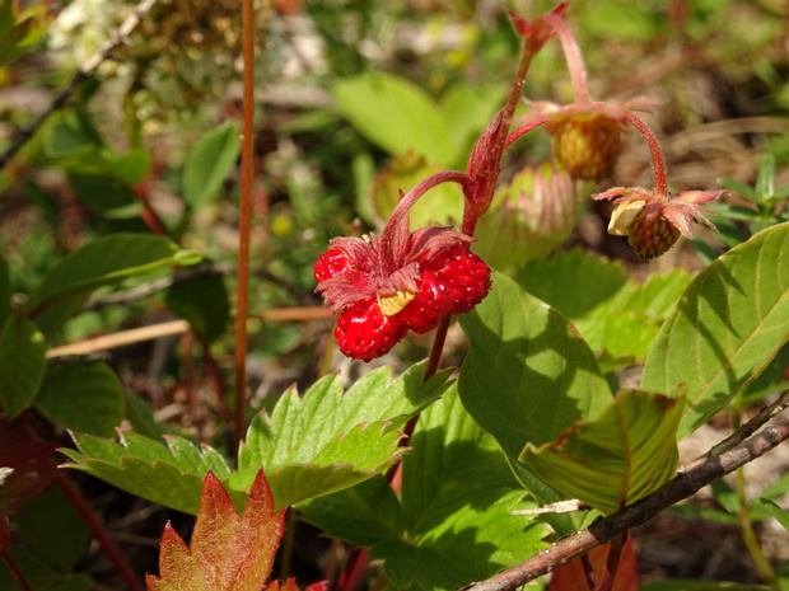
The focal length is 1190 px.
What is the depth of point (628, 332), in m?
0.147
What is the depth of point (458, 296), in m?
0.108
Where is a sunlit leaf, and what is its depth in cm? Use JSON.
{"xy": [527, 373], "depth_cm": 12.0}
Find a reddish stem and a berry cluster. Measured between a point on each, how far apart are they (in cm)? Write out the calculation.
Reddish stem: pixel (405, 209), depth ≈ 10.9 cm
Berry cluster: pixel (397, 286), depth ≈ 10.8 cm
Difference across the image ≈ 0.7 cm
Depth difference = 10.9 − 10.8 = 0.1 cm
Straight-line distance = √(difference across the image² + depth difference²) = √(0.7² + 0.1²) = 0.7 cm
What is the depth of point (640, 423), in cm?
10.1
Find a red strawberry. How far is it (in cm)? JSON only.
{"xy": [447, 287], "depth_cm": 10.8}
